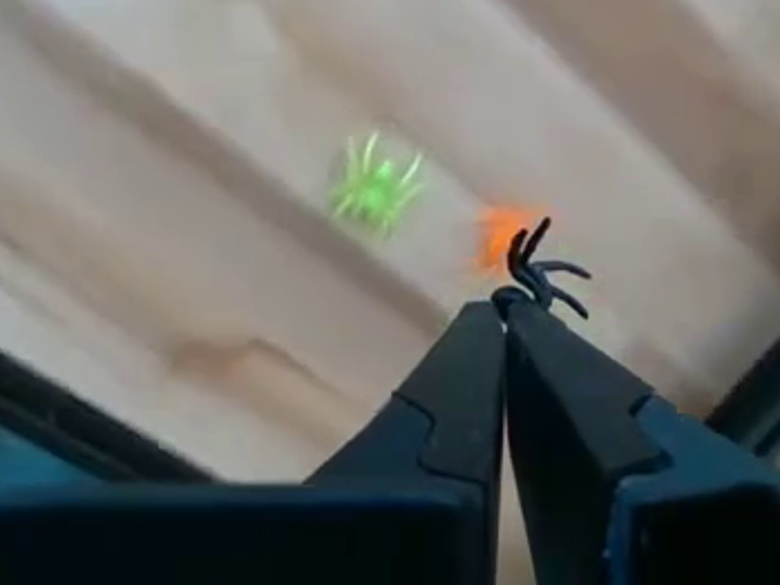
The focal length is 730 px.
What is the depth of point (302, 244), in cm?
24.0
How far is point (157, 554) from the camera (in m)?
0.035
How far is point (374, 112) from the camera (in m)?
0.234
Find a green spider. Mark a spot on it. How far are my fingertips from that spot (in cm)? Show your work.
Where the fingertips would meet: pixel (508, 331), depth ~ 10.9 cm
Green spider: pixel (374, 195), depth ~ 24.1 cm
Forward = object depth - fingertip depth = 24.1 - 10.9 = 13.2 cm
Right of the fingertips ~ -3.2 cm
Down from the fingertips ~ -2.3 cm
Total distance = sqrt(forward**2 + right**2 + down**2) = sqrt(13.2**2 + (-3.2)**2 + (-2.3)**2) = 13.8 cm
